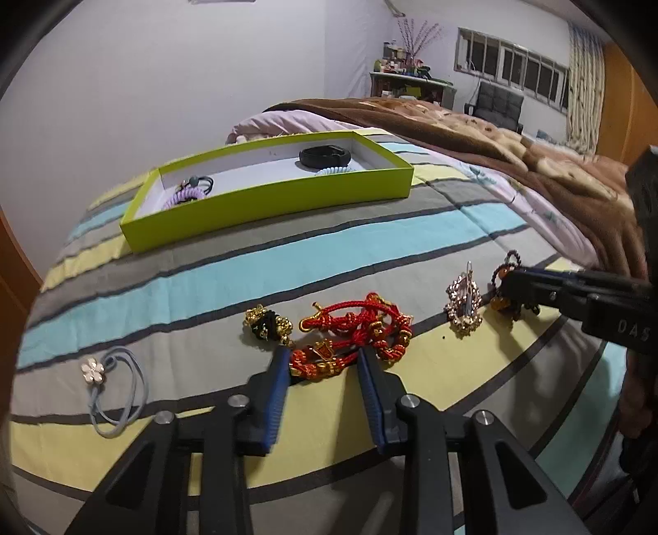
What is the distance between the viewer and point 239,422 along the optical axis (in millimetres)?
67

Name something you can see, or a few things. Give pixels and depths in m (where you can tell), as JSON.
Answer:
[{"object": "purple coil tie", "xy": [181, 196]}, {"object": "brown blanket", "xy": [534, 164]}, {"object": "dark bead bracelet", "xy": [502, 302]}, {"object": "flower", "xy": [92, 371]}, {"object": "black band", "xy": [325, 157]}, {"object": "rhinestone hair clip", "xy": [464, 306], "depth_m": 0.150}]

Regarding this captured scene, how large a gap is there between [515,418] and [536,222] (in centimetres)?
48.5

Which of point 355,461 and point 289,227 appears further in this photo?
point 289,227

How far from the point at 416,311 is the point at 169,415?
0.139 metres

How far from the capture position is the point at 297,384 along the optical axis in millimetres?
118

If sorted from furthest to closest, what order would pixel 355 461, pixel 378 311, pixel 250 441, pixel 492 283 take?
pixel 492 283
pixel 378 311
pixel 355 461
pixel 250 441

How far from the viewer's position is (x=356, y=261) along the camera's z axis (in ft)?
0.579

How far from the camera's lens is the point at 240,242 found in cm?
19.0

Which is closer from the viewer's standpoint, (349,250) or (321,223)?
(349,250)

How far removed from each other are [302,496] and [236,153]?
35.3cm

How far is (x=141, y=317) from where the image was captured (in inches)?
5.51

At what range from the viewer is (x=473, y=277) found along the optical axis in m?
0.168

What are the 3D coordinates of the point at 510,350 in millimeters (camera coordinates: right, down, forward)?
(118, 40, 126)

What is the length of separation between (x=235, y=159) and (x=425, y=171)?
25.2 cm

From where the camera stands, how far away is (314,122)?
0.533 meters

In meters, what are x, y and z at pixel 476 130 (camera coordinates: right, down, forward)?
(0.506, -0.528, 0.617)

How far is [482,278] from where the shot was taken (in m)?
0.168
